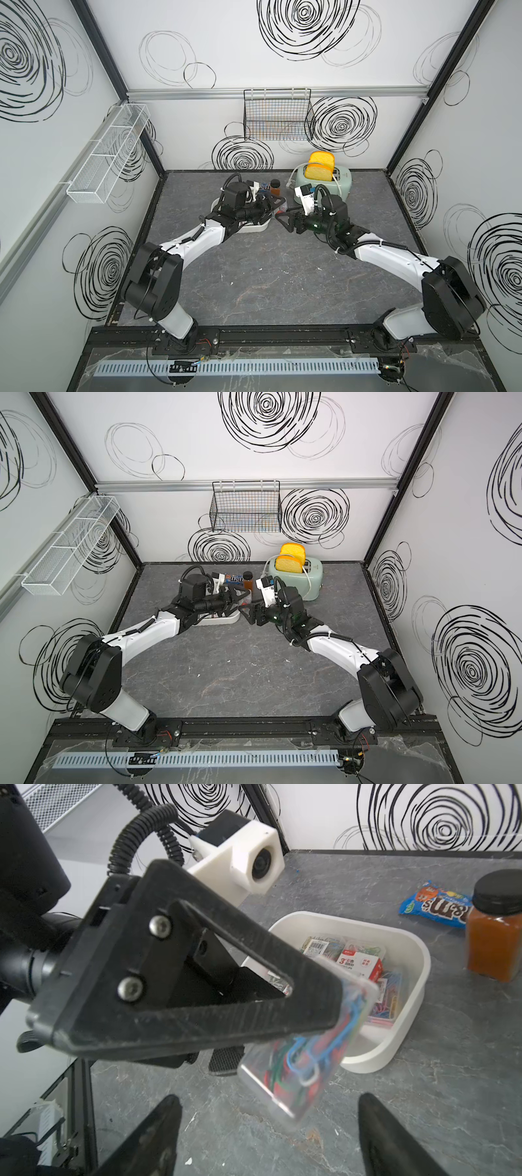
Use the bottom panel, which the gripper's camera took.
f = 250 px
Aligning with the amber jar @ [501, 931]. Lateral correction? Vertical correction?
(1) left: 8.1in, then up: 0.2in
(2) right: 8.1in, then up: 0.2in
(2)
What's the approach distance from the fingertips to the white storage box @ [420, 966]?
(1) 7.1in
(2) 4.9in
(1)
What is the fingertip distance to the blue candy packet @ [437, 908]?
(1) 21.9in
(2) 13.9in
(2)
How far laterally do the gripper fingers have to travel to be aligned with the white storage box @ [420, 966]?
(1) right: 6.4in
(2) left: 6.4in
(1)
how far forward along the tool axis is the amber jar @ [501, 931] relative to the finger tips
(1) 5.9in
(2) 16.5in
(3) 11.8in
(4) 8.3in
(1)
